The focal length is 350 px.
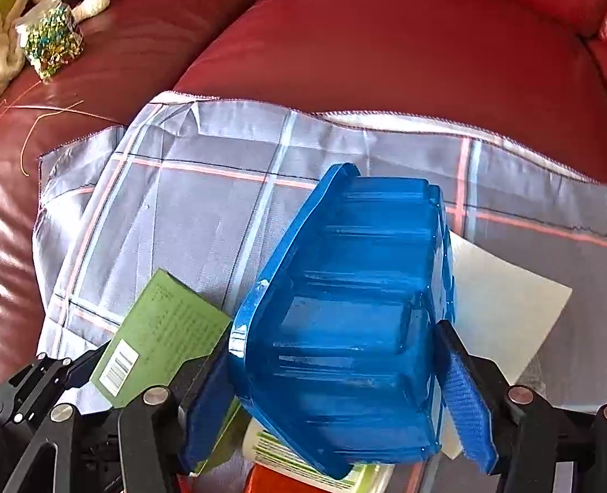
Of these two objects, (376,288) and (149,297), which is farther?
(149,297)

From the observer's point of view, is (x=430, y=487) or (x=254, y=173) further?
(x=254, y=173)

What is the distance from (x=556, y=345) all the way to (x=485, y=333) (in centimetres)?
8.4

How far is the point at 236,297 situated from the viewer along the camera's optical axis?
262 mm

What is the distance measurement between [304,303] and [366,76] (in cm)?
37.3

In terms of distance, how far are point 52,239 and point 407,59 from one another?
1.679 ft

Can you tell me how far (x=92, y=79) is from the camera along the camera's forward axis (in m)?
0.441

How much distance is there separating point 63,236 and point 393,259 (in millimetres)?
393

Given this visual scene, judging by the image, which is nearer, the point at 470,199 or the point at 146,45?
the point at 470,199

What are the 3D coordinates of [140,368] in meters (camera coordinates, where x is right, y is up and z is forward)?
(-0.102, -0.074, 0.187)

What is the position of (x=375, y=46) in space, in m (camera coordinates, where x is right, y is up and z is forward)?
(0.094, 0.278, 0.416)

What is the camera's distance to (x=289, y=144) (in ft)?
1.002

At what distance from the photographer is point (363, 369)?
0.298 ft

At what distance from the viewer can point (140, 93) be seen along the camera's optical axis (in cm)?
42.4

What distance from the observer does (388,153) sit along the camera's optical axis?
0.285 meters

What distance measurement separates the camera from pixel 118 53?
466 millimetres

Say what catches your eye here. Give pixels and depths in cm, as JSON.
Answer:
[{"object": "white-and-green bottle", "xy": [285, 460], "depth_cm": 17.1}, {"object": "red leather sofa", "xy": [401, 30], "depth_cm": 43.0}, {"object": "blue plastic tray", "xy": [350, 334], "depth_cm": 9.3}, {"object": "white paper sheet", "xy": [507, 305], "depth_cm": 19.9}]

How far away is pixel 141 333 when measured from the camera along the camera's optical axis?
0.639 ft
